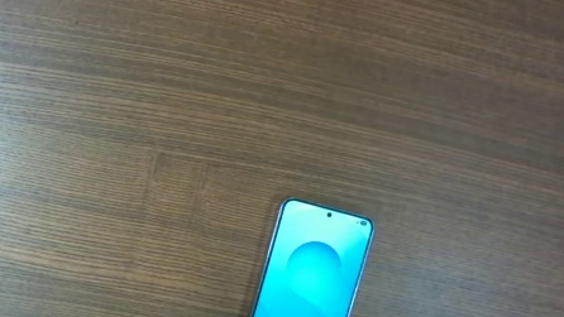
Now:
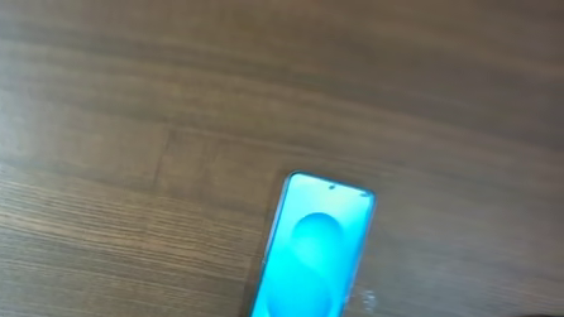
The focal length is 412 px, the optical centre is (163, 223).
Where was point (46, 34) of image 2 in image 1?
[26, 53]
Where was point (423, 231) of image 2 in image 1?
[424, 259]
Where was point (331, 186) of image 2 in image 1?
[329, 213]
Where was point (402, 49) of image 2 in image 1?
[402, 69]
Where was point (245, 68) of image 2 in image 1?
[237, 89]
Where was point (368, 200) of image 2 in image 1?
[366, 228]
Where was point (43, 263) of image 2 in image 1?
[23, 294]
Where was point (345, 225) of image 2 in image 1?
[343, 254]
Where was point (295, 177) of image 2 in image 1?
[290, 204]
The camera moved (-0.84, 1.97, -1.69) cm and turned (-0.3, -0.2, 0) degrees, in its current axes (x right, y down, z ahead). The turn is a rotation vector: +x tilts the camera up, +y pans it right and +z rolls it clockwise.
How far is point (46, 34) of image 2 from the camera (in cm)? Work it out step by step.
Same point in image 1: (26, 53)
Lens distortion: small
Corrected for the turn = (26, 53) rotated by (0.3, 0.2, 0) degrees = (27, 51)
Shift in x = 27 - 46 = -19 px
Pixels from centre = 27 - 163 = -136 px
Depth = (focal length * move right - pixels from centre * move ahead) / shift = (412 * (-0.84) - (-136) * (-1.69)) / (-19) = (-346.08 - 229.84) / (-19) = -575.92 / (-19) = 30.3 cm
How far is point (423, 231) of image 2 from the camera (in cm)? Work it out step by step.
Same point in image 1: (424, 259)
Lens distortion: small
Corrected for the turn = (424, 259) rotated by (0.3, 0.2, 0) degrees = (426, 257)
Shift in y = 257 - 231 = 26 px
Pixels from centre = 257 - 223 = 34 px
Depth = (focal length * move down - pixels from centre * move ahead) / shift = (412 * 1.97 - 34 * (-1.69)) / 26 = (811.64 - (-57.46)) / 26 = 869.1 / 26 = 33.4 cm
